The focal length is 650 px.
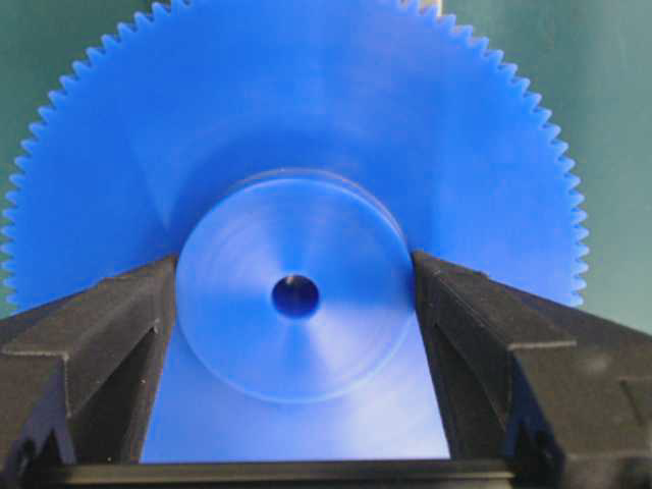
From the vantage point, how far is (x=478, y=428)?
12.6 cm

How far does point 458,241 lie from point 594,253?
104 mm

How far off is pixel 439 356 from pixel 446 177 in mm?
58

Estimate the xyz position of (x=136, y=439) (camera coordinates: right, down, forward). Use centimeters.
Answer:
(-3.7, 4.1, 13.4)

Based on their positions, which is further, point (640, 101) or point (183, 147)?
point (640, 101)

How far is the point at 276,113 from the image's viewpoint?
17.4 centimetres

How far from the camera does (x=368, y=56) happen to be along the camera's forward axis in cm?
17.1

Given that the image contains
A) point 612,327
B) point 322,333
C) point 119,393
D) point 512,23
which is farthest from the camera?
point 512,23

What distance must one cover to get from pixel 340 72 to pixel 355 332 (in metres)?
0.069

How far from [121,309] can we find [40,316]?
15 mm

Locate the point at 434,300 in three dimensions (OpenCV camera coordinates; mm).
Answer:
(26, 13, 143)

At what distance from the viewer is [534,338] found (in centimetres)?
10.1

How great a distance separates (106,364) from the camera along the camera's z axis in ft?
0.394

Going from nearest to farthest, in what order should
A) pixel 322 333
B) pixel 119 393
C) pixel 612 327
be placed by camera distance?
pixel 612 327 < pixel 119 393 < pixel 322 333

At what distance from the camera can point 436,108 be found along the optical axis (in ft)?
0.575

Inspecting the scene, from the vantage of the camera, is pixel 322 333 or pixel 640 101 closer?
pixel 322 333

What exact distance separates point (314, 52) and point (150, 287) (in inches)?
2.96

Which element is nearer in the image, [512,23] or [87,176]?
[87,176]

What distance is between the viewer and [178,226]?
0.181 meters

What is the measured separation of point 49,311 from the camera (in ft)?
0.406

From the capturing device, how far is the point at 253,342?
17.0 cm

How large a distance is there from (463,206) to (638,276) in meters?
0.125

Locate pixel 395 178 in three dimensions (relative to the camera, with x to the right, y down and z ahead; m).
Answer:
(0.023, -0.017, 0.180)
